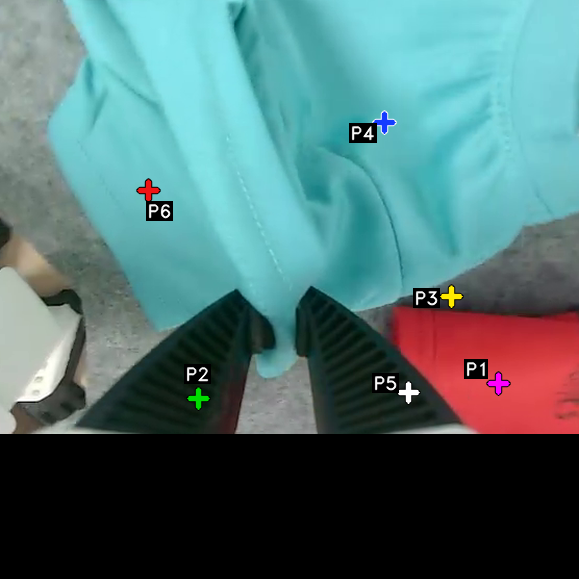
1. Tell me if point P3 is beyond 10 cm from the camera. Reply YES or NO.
YES
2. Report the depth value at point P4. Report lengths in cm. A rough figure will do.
17
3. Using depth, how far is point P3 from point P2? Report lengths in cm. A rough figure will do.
16
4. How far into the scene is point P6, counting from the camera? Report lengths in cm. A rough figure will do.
20
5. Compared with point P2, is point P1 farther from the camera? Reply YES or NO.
YES
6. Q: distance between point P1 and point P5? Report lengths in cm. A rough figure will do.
15
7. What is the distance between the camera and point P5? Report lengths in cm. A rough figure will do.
9
